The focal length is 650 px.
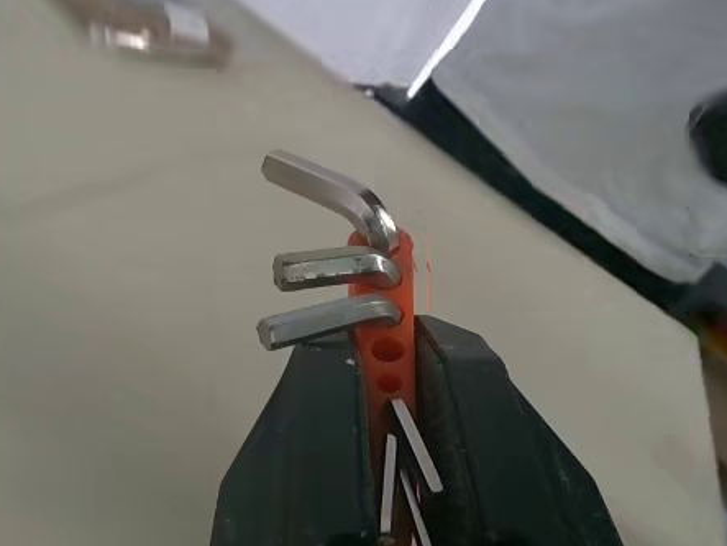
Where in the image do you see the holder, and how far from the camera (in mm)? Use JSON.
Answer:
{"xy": [384, 322], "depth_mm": 86}

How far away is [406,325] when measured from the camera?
8.7cm

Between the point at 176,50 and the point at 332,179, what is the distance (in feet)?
1.52

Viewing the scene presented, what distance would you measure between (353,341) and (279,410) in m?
0.02

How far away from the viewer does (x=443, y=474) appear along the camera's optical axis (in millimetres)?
69

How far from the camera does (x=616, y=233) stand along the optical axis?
27.56 inches

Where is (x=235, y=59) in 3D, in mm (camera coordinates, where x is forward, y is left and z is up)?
(620, 124, 206)

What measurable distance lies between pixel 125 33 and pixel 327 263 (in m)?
0.45

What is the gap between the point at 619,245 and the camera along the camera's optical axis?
705 millimetres

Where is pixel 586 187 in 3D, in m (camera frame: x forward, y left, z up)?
(0.698, -0.234, 0.090)

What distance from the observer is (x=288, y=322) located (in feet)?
0.27

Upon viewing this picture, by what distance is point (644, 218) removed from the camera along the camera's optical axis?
27.00 inches

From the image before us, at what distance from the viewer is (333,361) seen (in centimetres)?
7.8

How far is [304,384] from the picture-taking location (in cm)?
7.3

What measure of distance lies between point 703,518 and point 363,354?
0.42 meters
